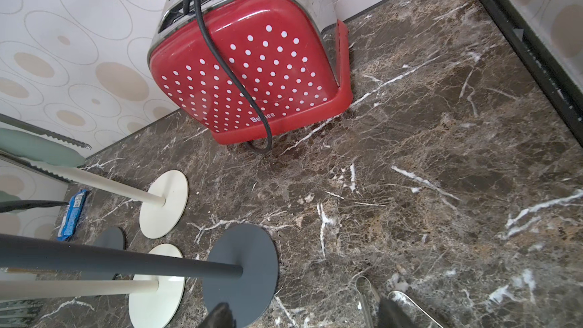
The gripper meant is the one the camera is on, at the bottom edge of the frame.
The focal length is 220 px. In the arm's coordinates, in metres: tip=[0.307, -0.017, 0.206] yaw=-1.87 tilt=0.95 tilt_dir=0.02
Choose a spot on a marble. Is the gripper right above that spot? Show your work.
Marble: pixel (445, 192)
Spot straight below the gripper: (374, 301)
Gap right in the image ≈ 0.096 m
Gap up in the image ≈ 0.110 m
Image right, in the arm's axes = (cos(yaw), sin(yaw)) = (cos(-1.87), sin(-1.87)) = (-0.295, -0.956)
Image up, in the arm's axes = (-sin(yaw), cos(yaw)) = (0.956, -0.295)
Move = gap right × image right + gap up × image up = 0.096 × (-0.295, -0.956) + 0.110 × (0.956, -0.295) = (0.077, -0.124) m
Goal = tip + move = (0.307, -0.017) + (0.077, -0.124) = (0.384, -0.141) m
Length of the move = √(0.077² + (-0.124)²) = 0.146 m
Lined up (within 0.02 m)? 0.146 ≥ 0.02, so no
